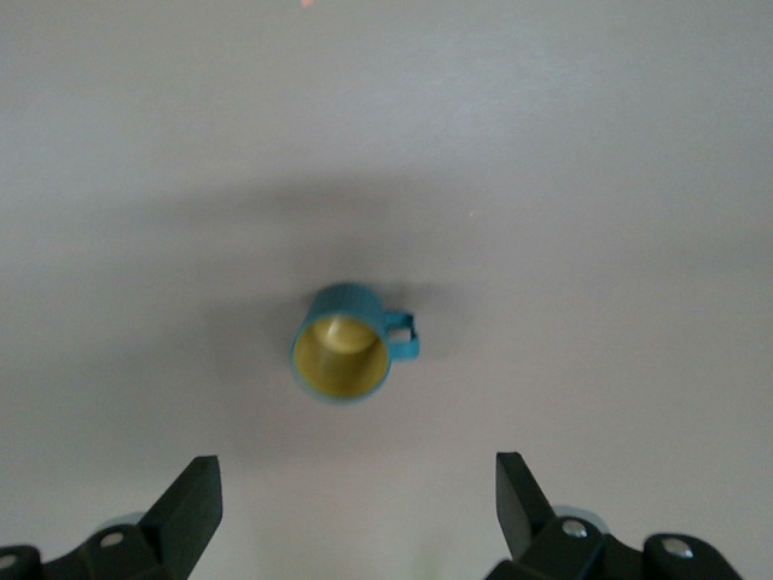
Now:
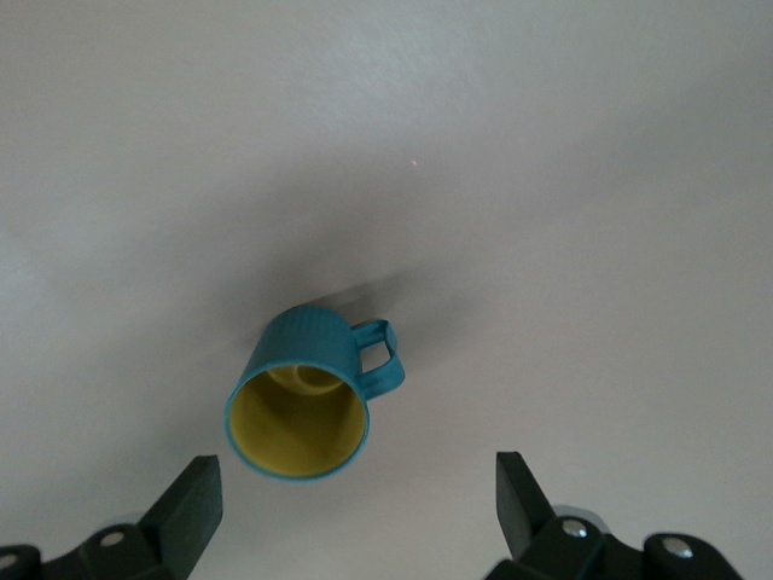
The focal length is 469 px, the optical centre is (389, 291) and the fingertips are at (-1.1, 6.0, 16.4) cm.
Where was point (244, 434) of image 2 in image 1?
[301, 355]
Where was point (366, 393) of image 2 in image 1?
[391, 355]
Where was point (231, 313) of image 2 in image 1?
[298, 272]
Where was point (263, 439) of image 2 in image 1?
[311, 362]
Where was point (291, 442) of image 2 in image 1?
[322, 373]
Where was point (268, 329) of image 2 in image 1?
[325, 293]
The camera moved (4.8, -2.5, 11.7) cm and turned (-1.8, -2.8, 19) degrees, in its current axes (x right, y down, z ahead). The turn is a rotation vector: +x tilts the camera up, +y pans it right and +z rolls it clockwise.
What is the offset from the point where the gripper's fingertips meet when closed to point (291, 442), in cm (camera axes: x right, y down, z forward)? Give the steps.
Match in image 1: (322, 373)
Lens distortion: small
Without the rotation = (322, 373) rotated by (1.8, 2.8, -19) degrees = (373, 371)
Disparity in x = 373 − 291 = 82 px
Pixels from centre = 373 − 389 = -16 px
Depth = (focal length × move right − pixels from centre × move ahead) ÷ disparity = (469 × 4.8 − (-16) × 11.7) ÷ 82 = (2251.2 − (-187.2)) ÷ 82 = 2438.4 ÷ 82 = 29.7 cm
Right of the camera = (x − centre x) × depth ÷ focal length = (291 − 389) × 29.7 ÷ 469 = -6.2 cm
Down from the camera = (y − centre y) × depth ÷ focal length = (442 − 291) × 29.7 ÷ 469 = 9.6 cm
Offset = (right, down, depth) − fingertips = (-6.2, 9.6, 29.7) − (-1.1, 6.0, 16.4) = (-5.1, 3.6, 13.3) cm
Between the fingers? no
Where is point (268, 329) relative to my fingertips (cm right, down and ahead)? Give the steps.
Match in image 1: (325, 293)
Lens distortion: small
Without the rotation = (325, 293) rotated by (1.8, 2.8, -19) degrees = (350, 295)
Disparity in x = 350 − 268 = 82 px
Pixels from centre = 350 − 389 = -39 px
Depth = (focal length × move right − pixels from centre × move ahead) ÷ disparity = (469 × 4.8 − (-39) × 11.7) ÷ 82 = (2251.2 − (-456.3)) ÷ 82 = 2707.5 ÷ 82 = 33.0 cm
Right of the camera = (x − centre x) × depth ÷ focal length = (268 − 389) × 33.0 ÷ 469 = -8.5 cm
Down from the camera = (y − centre y) × depth ÷ focal length = (329 − 291) × 33.0 ÷ 469 = 2.7 cm
Offset = (right, down, depth) − fingertips = (-8.5, 2.7, 33.0) − (-1.1, 6.0, 16.4) = (-7.4, -3.3, 16.6) cm
Between the fingers? no
